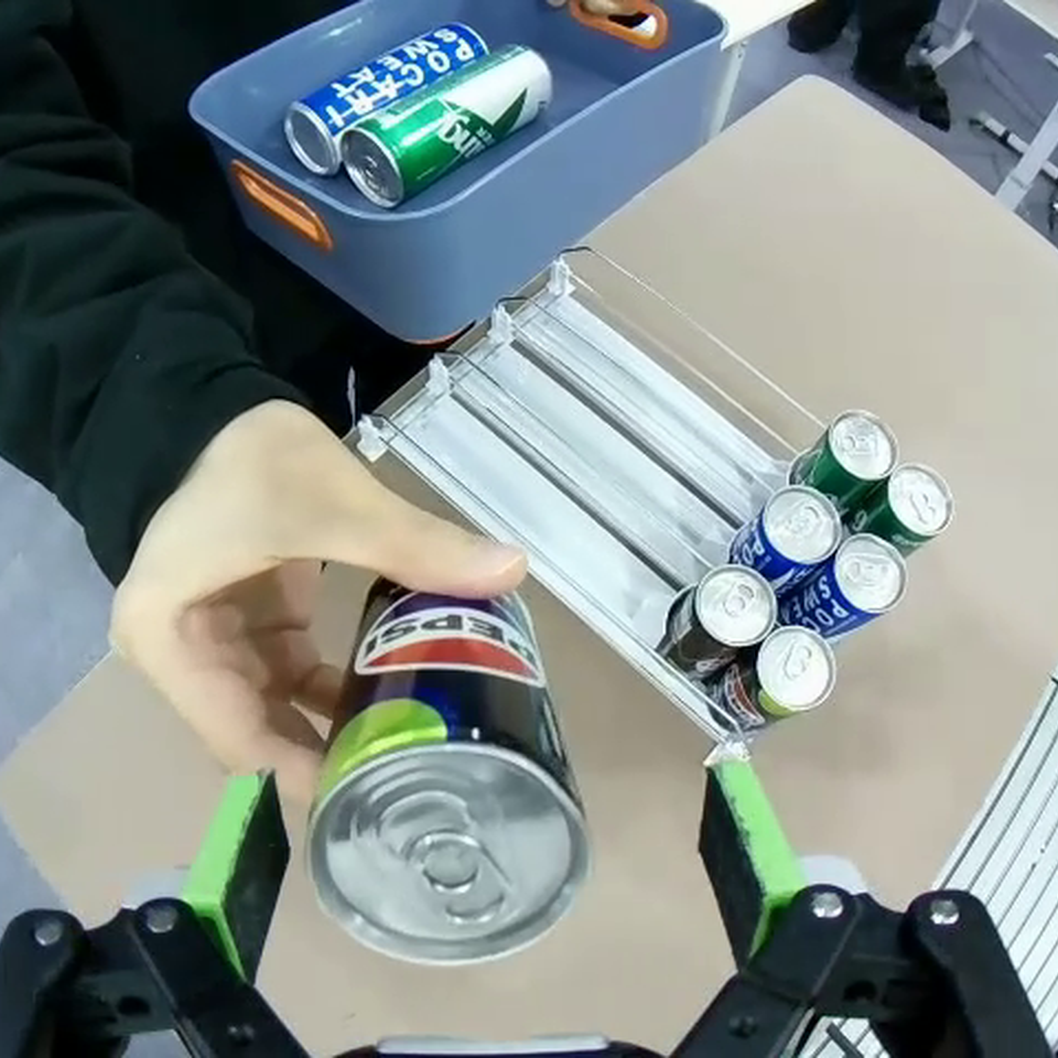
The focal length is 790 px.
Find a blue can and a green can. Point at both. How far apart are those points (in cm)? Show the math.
Blue can: pixel (792, 534), depth ≈ 46.5 cm
Green can: pixel (419, 137), depth ≈ 39.4 cm
Offset in the image plane ≈ 31.1 cm
Depth offset = 46.5 - 39.4 = 7.1 cm
Distance = √(offset in the image plane² + depth offset²) = √(31.1² + 7.1²) = 31.9 cm
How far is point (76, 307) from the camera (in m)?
0.264
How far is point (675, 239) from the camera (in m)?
0.721
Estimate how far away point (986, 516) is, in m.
0.627
